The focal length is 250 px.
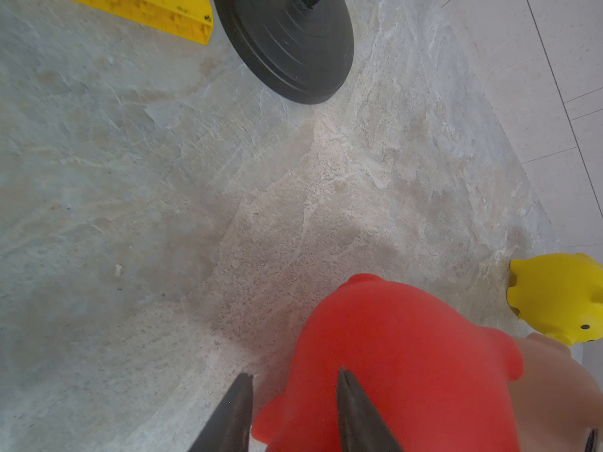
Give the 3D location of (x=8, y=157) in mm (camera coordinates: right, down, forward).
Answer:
(-113, -25, 96)

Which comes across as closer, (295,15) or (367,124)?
(295,15)

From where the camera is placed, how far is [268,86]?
0.563ft

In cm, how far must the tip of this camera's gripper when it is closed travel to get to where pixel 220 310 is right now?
6.0

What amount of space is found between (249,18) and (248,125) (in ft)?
0.188

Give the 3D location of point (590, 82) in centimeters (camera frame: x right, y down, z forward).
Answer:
(41.8, -19.4, 38.7)

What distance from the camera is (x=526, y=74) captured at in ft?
1.333

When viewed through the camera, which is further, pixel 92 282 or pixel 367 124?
pixel 367 124

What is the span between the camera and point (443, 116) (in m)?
0.314

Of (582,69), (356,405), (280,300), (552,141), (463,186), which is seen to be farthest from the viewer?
(552,141)

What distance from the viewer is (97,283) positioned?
0.106m

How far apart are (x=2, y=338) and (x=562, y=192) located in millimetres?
790

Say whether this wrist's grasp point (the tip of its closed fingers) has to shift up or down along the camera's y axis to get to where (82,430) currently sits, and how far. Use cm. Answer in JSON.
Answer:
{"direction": "down", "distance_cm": 2.3}

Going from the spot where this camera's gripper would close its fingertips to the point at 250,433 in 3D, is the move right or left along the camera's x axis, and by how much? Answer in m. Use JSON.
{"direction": "left", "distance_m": 0.024}

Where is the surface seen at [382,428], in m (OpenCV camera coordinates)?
(0.021, 0.049, 0.063)

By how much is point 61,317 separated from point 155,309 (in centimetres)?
3.3

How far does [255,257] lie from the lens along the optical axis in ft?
0.492

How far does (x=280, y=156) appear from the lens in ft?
0.557

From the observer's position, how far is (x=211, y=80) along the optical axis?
0.148m

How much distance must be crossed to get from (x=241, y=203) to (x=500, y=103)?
495mm

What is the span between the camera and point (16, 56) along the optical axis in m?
0.102

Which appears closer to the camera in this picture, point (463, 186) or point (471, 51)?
point (463, 186)

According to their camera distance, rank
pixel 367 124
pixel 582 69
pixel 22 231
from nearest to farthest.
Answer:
1. pixel 22 231
2. pixel 367 124
3. pixel 582 69

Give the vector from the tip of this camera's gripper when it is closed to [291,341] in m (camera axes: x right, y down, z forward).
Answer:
(-0.005, 0.014, 0.064)

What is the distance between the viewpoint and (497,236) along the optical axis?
1.216ft

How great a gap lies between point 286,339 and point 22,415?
0.115 metres

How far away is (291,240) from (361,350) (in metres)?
0.086
